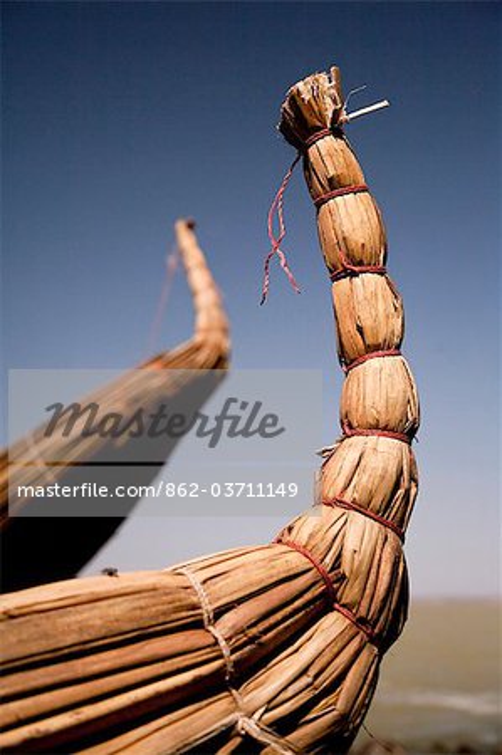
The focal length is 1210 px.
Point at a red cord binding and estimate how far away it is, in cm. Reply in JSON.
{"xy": [329, 589], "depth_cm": 130.3}
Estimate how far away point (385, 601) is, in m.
1.32
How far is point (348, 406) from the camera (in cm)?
139.9
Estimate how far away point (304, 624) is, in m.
1.29
